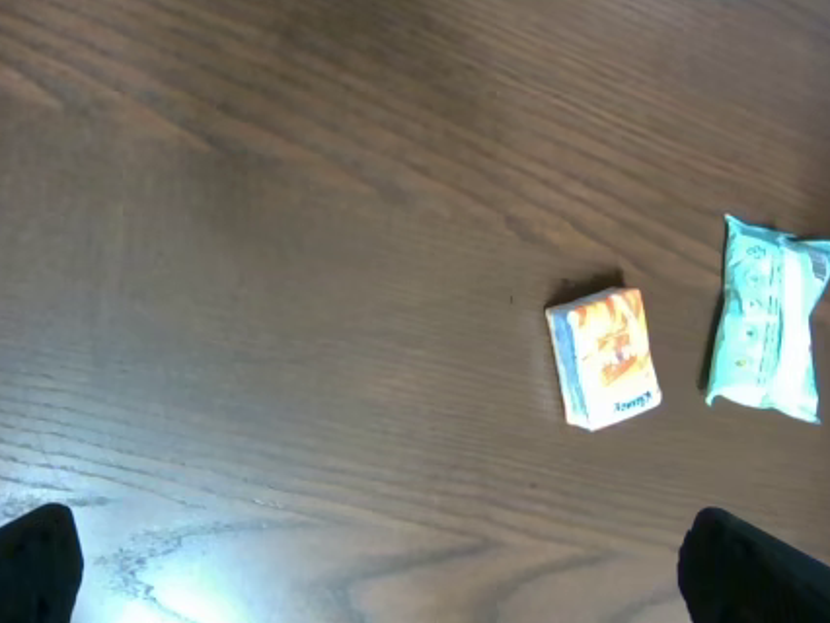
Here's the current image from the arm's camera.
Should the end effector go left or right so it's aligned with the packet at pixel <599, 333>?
Right
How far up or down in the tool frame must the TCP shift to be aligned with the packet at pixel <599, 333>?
Down: 4 in
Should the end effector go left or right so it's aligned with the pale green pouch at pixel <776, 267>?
Right
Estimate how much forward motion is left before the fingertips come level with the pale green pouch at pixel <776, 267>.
13 in
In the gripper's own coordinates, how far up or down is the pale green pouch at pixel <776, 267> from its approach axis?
Down: 3 in
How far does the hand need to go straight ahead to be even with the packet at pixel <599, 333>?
10 in
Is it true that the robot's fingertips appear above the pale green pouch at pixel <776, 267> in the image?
No
